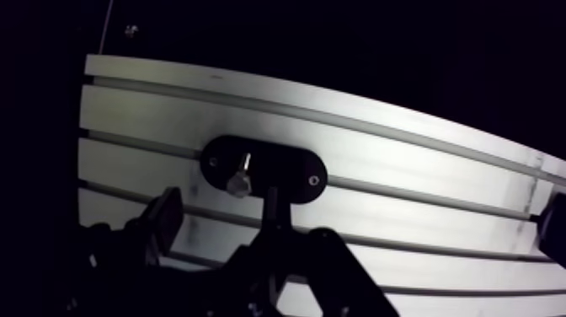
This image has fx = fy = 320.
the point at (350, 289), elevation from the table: 17.6 cm
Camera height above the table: 26.2 cm
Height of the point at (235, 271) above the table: 17.3 cm
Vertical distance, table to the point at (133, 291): 18.6 cm
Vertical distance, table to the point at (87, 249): 16.2 cm
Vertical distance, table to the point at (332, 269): 16.6 cm
